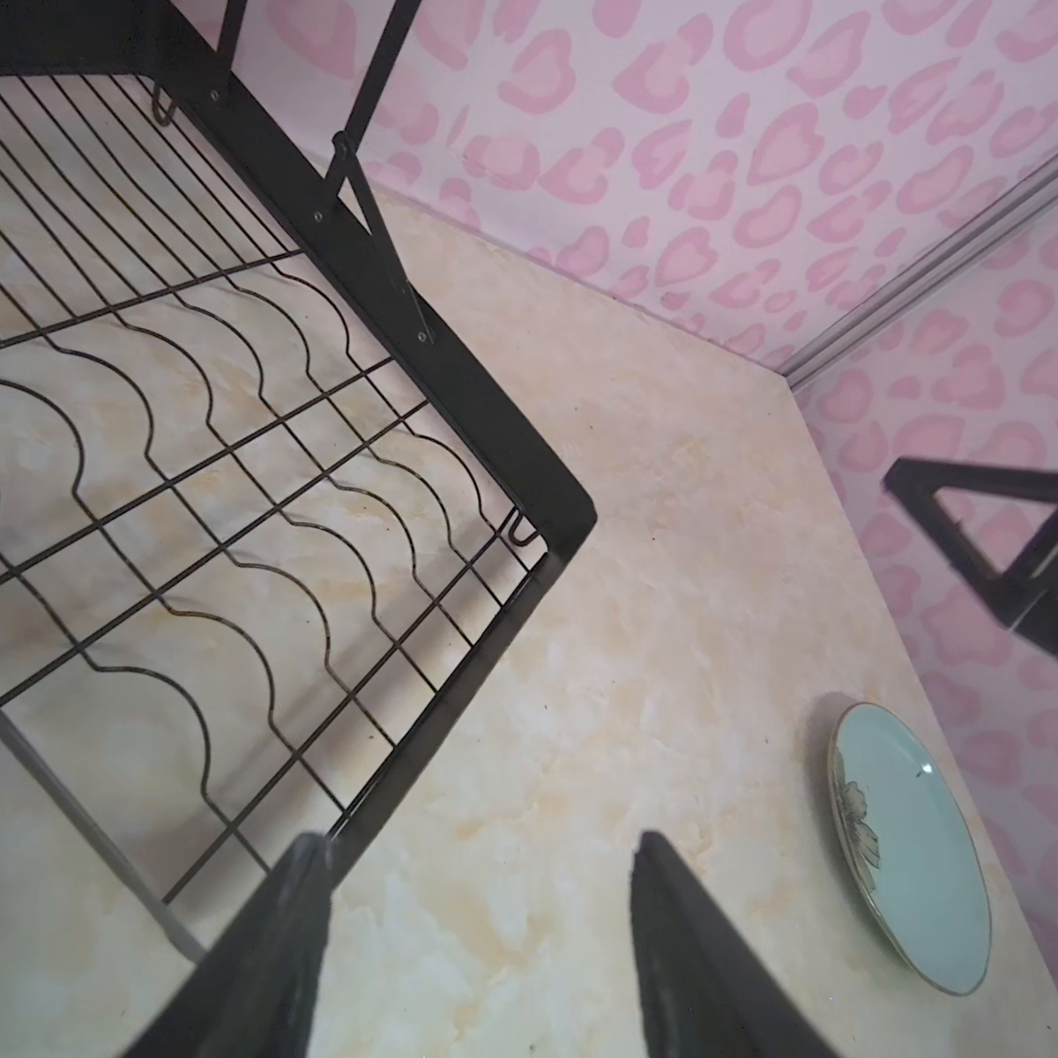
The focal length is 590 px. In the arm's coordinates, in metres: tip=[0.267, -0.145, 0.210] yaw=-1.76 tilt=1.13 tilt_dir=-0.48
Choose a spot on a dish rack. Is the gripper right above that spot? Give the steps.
Dish rack: at (42, 317)
Going straight down, the gripper lands at: (207, 918)
Error right in the picture ≈ -0.131 m
Error up in the picture ≈ 0.225 m
Picture right, in the arm's axes = (cos(yaw), sin(yaw)) = (cos(-1.76), sin(-1.76)) = (-0.188, -0.982)
Picture up, in the arm's axes = (-sin(yaw), cos(yaw)) = (0.982, -0.188)
Move = error right × picture right + error up × picture up = -0.131 × (-0.188, -0.982) + 0.225 × (0.982, -0.188) = (0.246, 0.086) m
New position = tip + move = (0.267, -0.145) + (0.246, 0.086) = (0.513, -0.059) m
Length of the move = √(0.246² + 0.086²) = 0.261 m
Lined up (within 0.02 m)? 0.261 ≥ 0.02, so no
